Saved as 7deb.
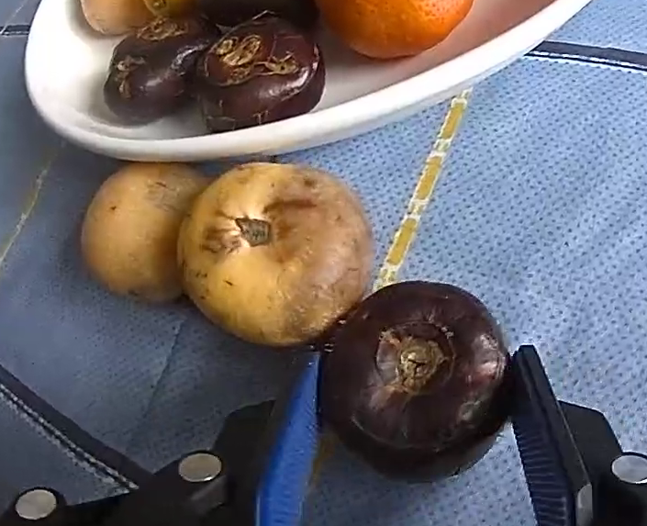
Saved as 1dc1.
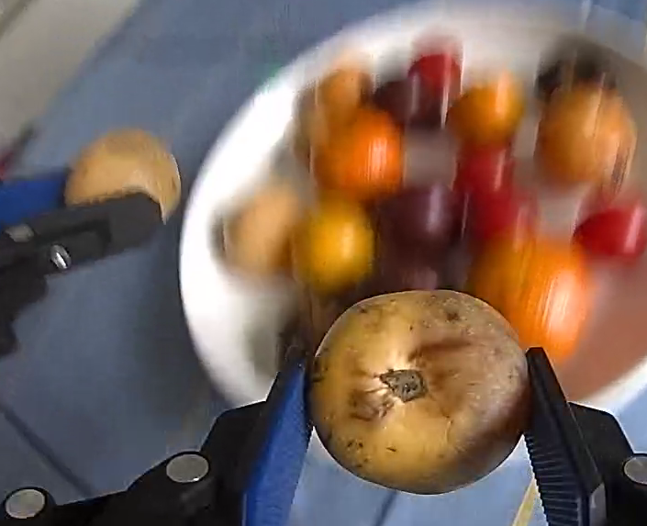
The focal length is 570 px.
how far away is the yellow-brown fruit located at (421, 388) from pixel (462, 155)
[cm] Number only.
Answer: 17.1
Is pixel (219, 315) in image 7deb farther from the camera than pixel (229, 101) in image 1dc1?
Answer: no
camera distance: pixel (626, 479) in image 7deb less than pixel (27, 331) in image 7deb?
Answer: yes
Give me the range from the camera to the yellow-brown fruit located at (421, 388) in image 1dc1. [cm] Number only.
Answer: 10.1
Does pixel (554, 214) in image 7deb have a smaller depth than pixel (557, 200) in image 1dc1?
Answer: yes
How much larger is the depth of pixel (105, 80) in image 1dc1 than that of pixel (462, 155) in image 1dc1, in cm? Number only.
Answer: 25.3
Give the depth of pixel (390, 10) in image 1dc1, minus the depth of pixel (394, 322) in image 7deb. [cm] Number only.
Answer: 27.6
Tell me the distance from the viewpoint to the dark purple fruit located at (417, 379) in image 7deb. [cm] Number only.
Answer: 11.2
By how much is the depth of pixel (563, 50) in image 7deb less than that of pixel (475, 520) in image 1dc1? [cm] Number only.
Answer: 3.4
